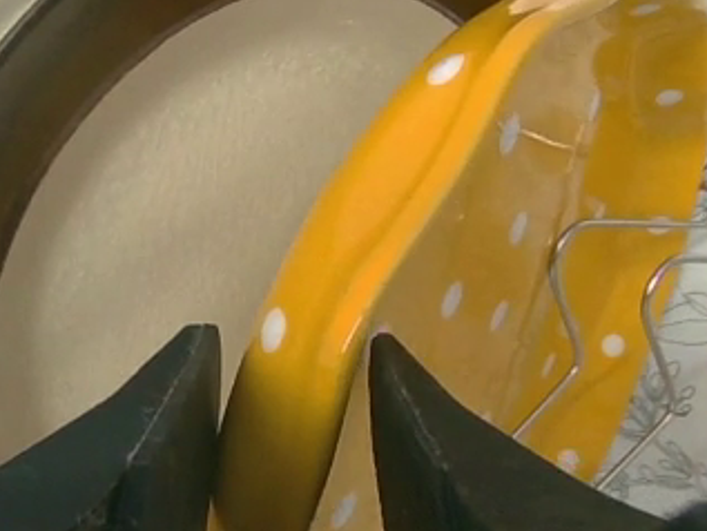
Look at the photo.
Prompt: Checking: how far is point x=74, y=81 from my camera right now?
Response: Estimated at 16.5 cm.

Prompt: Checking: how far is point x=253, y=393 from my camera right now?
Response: Estimated at 12.4 cm.

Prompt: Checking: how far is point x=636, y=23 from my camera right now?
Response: Estimated at 21.7 cm.

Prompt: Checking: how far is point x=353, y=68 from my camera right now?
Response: Estimated at 21.7 cm.

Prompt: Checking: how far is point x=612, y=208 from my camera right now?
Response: Estimated at 25.3 cm.

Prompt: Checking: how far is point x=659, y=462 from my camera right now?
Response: Estimated at 30.0 cm.

